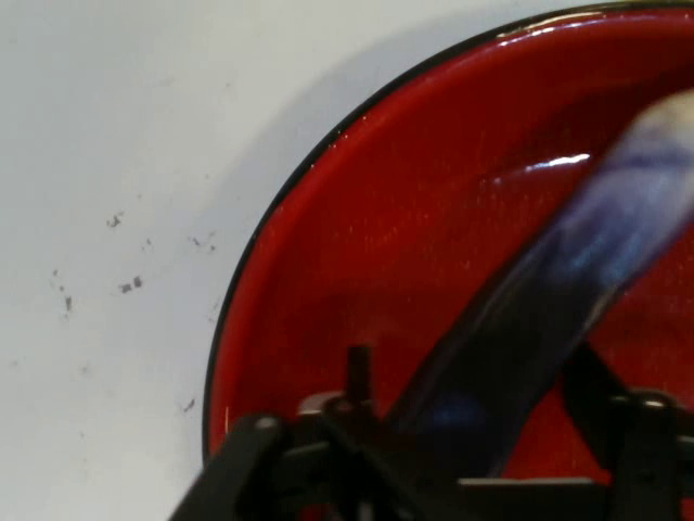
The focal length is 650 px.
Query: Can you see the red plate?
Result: Yes
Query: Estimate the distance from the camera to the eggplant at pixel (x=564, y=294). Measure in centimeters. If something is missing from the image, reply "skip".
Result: 18.0 centimeters
